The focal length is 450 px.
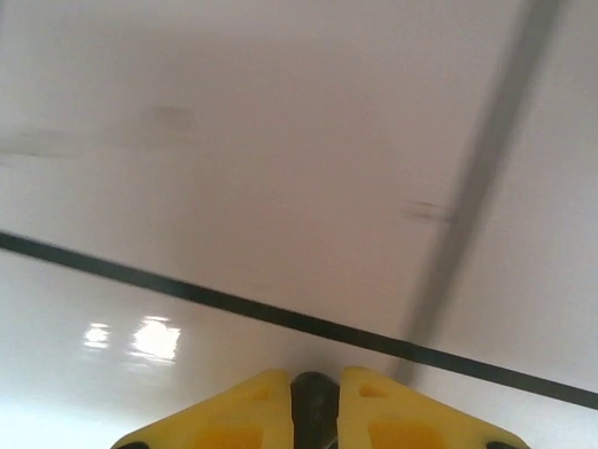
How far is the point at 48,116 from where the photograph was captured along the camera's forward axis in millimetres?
84

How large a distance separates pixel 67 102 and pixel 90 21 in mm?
15

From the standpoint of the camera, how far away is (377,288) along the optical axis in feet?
0.309

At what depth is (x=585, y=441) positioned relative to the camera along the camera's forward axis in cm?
10.4

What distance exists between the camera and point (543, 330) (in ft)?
0.320

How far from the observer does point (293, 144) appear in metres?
0.087

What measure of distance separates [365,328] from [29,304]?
0.227ft

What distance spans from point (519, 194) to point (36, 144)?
0.095 meters

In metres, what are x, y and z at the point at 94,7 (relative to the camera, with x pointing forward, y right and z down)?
(0.081, -0.036, -0.039)

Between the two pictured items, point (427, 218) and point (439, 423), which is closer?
point (439, 423)

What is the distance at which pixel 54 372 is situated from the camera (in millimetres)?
95

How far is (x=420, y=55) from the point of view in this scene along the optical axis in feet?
0.277

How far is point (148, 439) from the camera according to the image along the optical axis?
0.064 m

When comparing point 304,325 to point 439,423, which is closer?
point 439,423

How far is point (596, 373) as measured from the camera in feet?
0.330

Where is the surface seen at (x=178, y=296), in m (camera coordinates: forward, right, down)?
(0.093, -0.025, 0.015)

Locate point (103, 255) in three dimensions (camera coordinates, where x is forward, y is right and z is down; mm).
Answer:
(90, -39, 6)

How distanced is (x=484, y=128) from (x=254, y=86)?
4.5 centimetres

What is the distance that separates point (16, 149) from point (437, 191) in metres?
0.081

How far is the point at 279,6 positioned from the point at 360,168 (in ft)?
0.109

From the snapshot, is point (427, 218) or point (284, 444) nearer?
point (284, 444)
